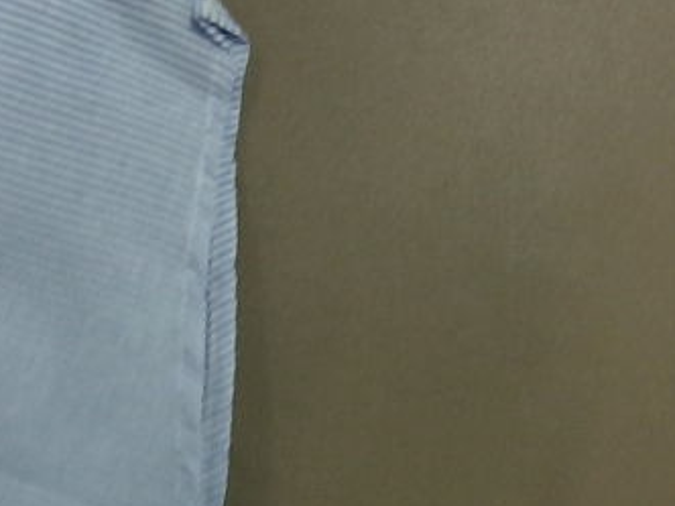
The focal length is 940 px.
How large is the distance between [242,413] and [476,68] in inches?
4.49

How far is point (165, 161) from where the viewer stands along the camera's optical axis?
24.2 centimetres

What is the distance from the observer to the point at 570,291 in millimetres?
258

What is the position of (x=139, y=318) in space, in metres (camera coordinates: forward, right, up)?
(0.233, -0.050, -0.016)

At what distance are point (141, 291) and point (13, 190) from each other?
0.134 ft

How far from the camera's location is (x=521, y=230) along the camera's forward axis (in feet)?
0.846

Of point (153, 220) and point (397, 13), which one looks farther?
point (397, 13)

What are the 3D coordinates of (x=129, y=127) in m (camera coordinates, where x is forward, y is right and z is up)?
(0.242, -0.054, 0.032)

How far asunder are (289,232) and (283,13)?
6.1 cm

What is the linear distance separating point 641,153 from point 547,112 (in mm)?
29

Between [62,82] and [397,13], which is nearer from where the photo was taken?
[62,82]

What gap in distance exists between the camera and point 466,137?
25.9 centimetres

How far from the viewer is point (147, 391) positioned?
0.756 feet

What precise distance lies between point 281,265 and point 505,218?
0.205ft

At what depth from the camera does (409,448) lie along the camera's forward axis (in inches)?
9.64

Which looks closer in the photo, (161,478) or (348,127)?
(161,478)

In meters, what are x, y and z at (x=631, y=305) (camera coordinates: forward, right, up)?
(0.260, 0.081, -0.015)

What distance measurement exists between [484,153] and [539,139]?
16mm

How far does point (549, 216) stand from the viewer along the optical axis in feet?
0.853

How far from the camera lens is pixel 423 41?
0.262 meters

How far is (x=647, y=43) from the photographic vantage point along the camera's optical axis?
0.272 metres
